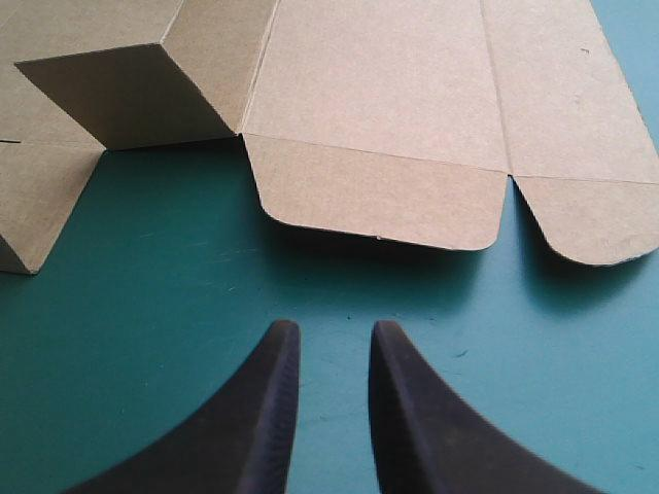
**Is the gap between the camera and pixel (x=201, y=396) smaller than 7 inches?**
no

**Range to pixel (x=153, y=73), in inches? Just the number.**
11.2

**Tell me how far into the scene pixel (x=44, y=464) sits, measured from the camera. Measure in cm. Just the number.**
23.0

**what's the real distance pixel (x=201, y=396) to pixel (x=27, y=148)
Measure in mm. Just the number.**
226

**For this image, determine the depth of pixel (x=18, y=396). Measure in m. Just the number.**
0.250

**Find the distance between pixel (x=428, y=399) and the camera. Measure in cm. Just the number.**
8.5

